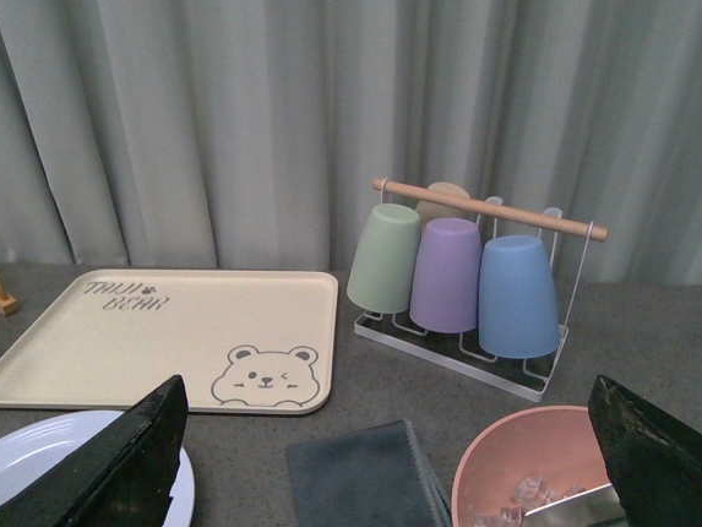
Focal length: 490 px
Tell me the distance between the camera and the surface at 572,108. 0.638 meters
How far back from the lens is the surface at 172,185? 0.683 meters
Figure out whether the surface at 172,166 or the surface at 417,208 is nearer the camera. The surface at 417,208
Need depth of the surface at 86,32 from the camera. 0.608 meters
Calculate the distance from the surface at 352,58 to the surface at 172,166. 0.281 meters
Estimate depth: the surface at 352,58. 0.623 meters
